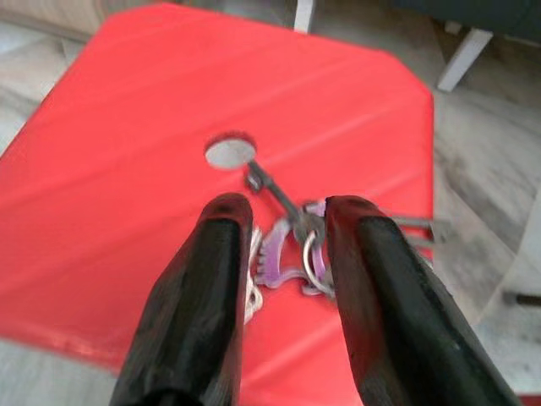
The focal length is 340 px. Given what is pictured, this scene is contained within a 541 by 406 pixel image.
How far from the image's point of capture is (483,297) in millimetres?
644

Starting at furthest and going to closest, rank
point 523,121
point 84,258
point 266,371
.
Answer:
point 523,121
point 84,258
point 266,371

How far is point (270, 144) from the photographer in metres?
0.222

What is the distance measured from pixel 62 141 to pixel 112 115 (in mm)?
35

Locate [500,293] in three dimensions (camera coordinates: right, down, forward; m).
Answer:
(0.436, 0.178, 0.649)

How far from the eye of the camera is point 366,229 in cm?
7.1

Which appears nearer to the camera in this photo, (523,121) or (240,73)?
(240,73)

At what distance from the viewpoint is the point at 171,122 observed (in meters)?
0.227

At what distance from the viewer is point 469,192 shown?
0.755 meters

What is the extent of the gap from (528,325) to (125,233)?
2.404 feet

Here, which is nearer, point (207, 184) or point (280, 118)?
point (207, 184)

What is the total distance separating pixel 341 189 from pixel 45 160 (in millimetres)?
181

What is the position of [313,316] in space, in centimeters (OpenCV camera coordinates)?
(2.1, 5.7, 16.8)

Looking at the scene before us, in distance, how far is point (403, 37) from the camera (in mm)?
965

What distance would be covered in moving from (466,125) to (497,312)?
451 mm

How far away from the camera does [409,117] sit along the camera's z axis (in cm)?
24.2

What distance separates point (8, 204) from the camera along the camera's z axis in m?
0.191

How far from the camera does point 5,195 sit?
0.193 metres

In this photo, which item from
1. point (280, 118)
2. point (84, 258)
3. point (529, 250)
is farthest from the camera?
point (529, 250)

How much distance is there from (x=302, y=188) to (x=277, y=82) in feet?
0.302

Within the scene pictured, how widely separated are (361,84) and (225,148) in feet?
0.384

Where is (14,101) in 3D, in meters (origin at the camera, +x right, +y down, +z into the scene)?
(-0.596, -0.229, 0.786)

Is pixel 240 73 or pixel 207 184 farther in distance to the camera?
pixel 240 73
